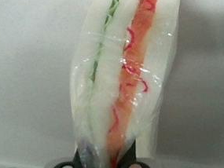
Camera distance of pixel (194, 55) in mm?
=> It's roughly 225 mm from the lens.
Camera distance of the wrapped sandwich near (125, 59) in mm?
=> It's roughly 164 mm from the lens.
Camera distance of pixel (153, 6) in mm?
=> It's roughly 176 mm from the lens.
